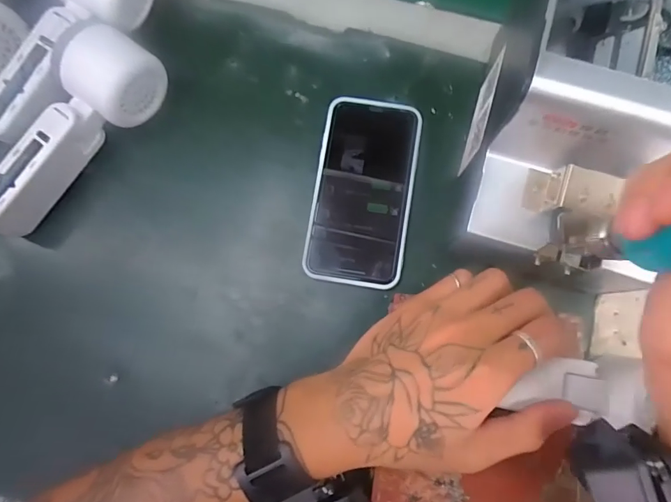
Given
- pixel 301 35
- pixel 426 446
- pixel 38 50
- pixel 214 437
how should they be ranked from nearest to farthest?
pixel 426 446, pixel 214 437, pixel 38 50, pixel 301 35

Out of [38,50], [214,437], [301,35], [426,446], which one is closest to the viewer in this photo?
[426,446]

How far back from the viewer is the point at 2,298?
1.136 feet

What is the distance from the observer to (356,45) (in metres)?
0.373

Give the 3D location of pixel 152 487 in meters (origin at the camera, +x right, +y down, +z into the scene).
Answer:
(-0.103, 0.134, 0.259)

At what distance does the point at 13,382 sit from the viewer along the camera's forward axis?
36.6 cm

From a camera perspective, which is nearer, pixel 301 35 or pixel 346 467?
pixel 346 467

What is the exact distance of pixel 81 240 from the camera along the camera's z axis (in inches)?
14.29

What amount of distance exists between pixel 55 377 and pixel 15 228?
11.6 centimetres

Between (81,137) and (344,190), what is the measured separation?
19.1 cm

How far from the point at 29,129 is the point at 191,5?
0.156m

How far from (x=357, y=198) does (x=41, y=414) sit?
322mm

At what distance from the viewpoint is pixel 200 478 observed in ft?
0.835

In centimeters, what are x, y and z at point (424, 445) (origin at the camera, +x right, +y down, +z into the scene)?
(4.8, 10.5, 23.8)

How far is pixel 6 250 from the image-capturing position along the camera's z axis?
1.130ft

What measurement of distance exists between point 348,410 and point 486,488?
11.1 centimetres

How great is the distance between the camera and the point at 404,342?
0.844 feet

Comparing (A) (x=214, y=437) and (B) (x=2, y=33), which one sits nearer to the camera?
(A) (x=214, y=437)

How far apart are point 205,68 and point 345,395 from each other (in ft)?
0.898

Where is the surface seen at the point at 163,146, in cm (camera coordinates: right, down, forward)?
(-13.0, -8.0, 35.5)

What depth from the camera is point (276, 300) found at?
34.5 cm

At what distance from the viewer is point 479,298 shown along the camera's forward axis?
0.257m
